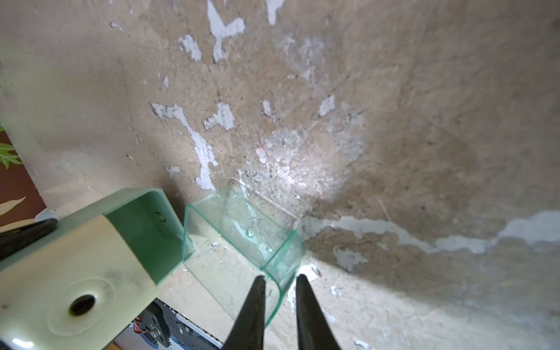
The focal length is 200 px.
[INFO] the spot at pixel (309, 24) camera distance: 2.8 inches.
[INFO] the spot at pixel (431, 250) camera distance: 3.1 inches.
[INFO] the spot at pixel (385, 151) camera distance: 2.9 inches.
